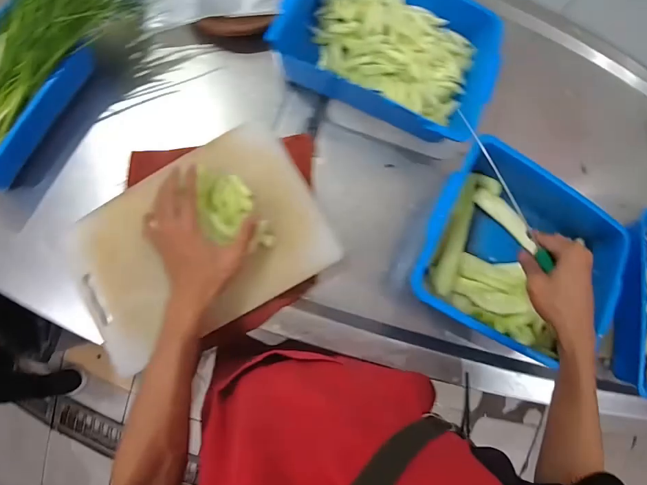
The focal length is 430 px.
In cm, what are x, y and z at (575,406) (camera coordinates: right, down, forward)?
(26.3, 17.6, 36.4)

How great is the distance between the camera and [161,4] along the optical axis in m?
0.560

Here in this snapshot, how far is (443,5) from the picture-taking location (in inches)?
21.86

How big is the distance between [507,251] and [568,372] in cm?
25.0

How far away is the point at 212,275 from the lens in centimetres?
48.3

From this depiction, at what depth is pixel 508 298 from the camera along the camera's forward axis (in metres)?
0.553

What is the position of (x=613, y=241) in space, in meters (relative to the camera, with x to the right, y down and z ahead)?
(0.439, 0.003, 0.535)

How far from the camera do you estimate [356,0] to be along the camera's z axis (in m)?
0.554

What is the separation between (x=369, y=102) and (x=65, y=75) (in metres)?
0.436

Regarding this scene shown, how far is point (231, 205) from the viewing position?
0.536m

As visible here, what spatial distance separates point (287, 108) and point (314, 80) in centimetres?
6.0

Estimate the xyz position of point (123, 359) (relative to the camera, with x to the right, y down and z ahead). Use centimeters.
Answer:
(-27.7, 16.4, 52.7)

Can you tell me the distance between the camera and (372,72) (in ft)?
1.869

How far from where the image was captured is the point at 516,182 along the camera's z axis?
0.568 metres

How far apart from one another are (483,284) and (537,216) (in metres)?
0.154

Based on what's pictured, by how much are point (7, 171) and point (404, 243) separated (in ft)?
2.043

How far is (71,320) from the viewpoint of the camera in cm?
52.8
